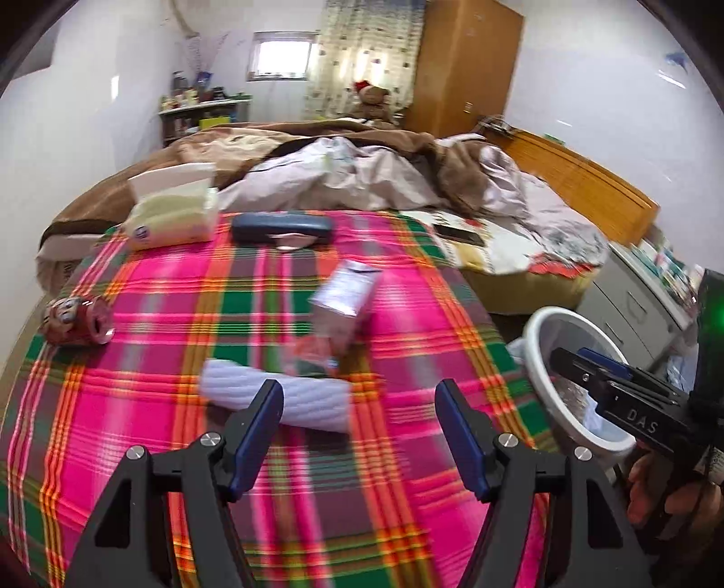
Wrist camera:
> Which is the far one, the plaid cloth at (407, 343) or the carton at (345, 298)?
the plaid cloth
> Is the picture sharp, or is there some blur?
Somewhat blurry in places
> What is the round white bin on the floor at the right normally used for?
Holding trash
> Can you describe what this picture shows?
A black gripper reaches over a table covered with a colorful plaid cloth and a few scattered items, with an unmade bed and other bedroom furniture behind it.
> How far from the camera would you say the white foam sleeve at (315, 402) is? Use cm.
17.3 centimetres
